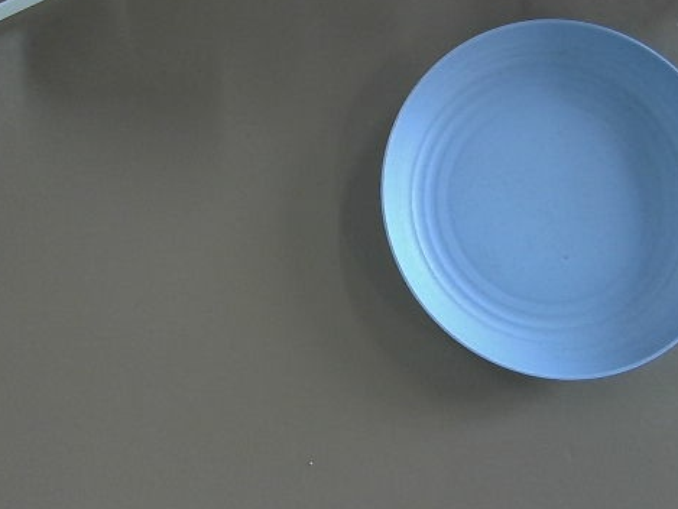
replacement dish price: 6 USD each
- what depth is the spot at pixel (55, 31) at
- 43.6 cm.
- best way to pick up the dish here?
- Pinch it by the rim with one finger inside and one outside, and keep it level as you lift.
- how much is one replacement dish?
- 6 USD
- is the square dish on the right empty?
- It's round, not square, but yes, empty.
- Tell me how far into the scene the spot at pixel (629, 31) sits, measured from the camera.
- 44.6 cm.
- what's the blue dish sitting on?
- The blue dish is sitting on a plain grey-brown surface.
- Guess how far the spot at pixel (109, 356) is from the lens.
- 41.4 cm.
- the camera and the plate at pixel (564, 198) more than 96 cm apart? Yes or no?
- No.
